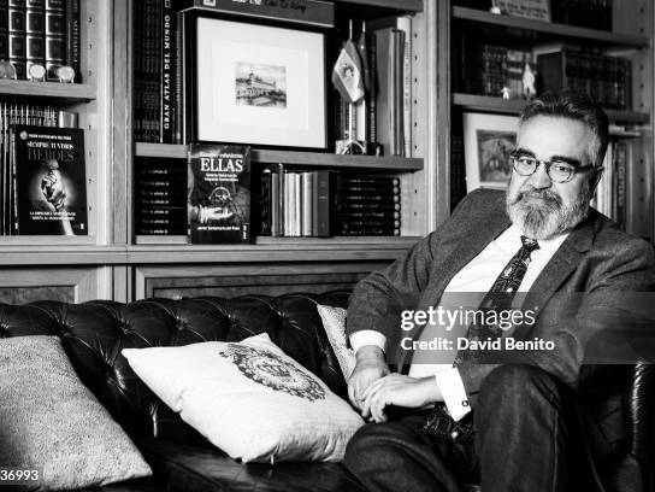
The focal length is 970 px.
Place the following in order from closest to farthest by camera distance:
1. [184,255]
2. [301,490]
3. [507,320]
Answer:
[301,490] < [507,320] < [184,255]

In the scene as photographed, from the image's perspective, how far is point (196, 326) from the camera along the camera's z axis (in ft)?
7.71

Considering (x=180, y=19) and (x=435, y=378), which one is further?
(x=180, y=19)

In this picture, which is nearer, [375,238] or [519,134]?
[519,134]

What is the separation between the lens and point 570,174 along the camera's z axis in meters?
2.32

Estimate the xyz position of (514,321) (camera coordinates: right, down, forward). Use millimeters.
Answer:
(424, 171, 2204)

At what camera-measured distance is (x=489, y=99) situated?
133 inches

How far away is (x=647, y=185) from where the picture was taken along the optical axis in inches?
151

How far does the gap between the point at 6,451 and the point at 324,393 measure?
0.71 meters

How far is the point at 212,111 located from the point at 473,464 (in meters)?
1.33

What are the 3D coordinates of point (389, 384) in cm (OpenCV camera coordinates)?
(14, 30, 213)

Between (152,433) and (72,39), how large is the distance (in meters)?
1.13

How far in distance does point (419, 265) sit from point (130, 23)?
3.35 ft

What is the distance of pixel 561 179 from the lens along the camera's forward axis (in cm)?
233

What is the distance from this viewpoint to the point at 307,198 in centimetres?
296

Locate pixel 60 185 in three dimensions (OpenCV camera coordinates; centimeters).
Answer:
(-73, -17, 264)

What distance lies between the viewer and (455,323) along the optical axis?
7.62ft

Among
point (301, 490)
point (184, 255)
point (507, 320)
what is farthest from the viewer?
point (184, 255)

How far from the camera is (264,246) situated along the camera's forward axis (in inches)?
114

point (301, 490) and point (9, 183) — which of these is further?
point (9, 183)

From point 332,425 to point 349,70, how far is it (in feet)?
4.62

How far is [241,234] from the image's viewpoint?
9.36 feet

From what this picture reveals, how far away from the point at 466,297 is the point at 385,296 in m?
0.21
